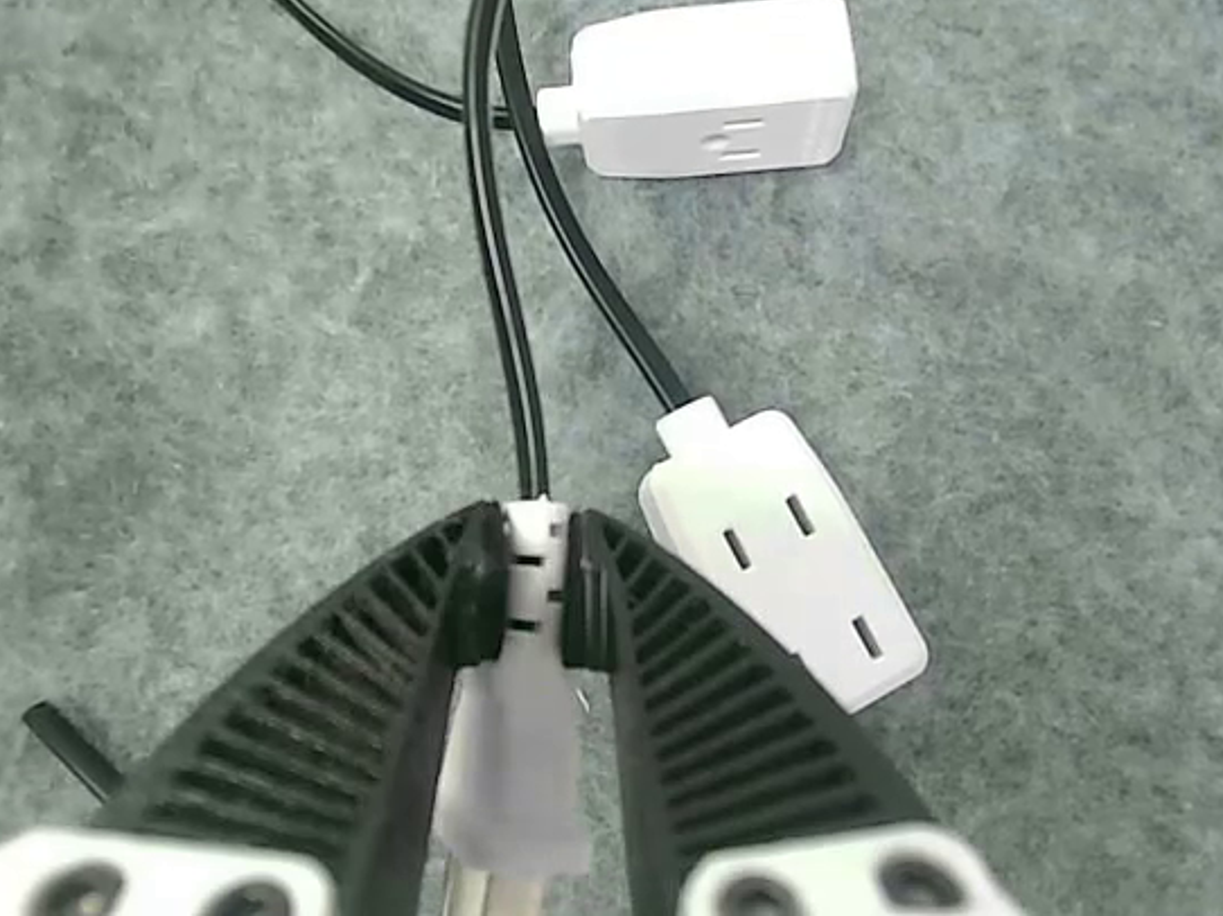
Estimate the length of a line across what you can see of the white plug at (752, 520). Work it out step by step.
Physical size: about 5.7 cm
Endpoints: (677, 411), (877, 701)
Apparent size = sqrt((877 - 677)^2 + (701 - 411)^2) = 352 px
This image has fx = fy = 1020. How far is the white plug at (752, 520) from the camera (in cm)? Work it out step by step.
Distance from the camera = focal length * physical size / apparent size = 1020 * 5.7 / 352 = 16.5 cm
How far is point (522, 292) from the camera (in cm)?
19.7
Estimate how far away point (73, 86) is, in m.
0.202
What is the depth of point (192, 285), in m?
0.193
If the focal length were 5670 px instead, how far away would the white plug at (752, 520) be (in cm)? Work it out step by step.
Distance from the camera = focal length * physical size / apparent size = 5670 * 5.7 / 352 = 91.8 cm
